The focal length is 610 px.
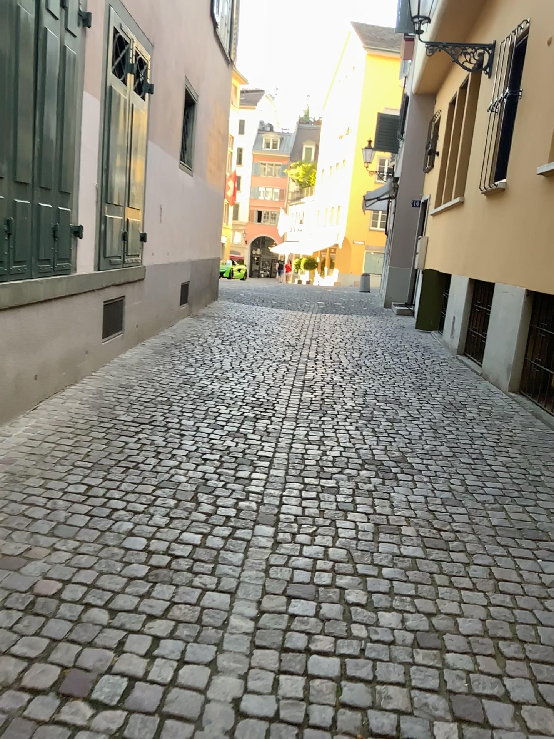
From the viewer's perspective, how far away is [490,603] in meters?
2.25

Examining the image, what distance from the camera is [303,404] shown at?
191 inches

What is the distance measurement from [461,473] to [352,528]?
1117mm

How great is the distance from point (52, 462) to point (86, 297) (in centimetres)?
197

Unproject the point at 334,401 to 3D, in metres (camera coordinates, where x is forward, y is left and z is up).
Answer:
(4.99, -0.48, -0.33)

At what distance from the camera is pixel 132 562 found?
234 centimetres

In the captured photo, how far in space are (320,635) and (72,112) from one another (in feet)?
12.1

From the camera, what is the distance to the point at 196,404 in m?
4.54

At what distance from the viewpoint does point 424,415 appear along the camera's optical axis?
4.80 meters

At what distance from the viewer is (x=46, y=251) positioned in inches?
159

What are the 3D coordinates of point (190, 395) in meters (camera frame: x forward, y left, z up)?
(4.72, 0.66, -0.26)

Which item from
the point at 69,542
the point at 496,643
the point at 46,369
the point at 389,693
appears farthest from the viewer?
the point at 46,369

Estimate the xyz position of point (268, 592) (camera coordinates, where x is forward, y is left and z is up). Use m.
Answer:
(2.25, 0.03, -0.85)

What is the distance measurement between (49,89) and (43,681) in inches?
138

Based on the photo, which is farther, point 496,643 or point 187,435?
point 187,435

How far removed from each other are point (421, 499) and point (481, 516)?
32 cm

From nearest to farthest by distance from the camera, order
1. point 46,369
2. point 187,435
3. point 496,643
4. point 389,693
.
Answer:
1. point 389,693
2. point 496,643
3. point 187,435
4. point 46,369

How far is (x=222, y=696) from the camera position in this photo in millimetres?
1703

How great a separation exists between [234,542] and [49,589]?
0.77 meters

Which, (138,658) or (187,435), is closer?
(138,658)

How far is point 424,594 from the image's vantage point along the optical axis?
228 cm

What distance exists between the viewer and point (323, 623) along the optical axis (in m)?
2.07

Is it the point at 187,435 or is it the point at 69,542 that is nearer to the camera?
the point at 69,542
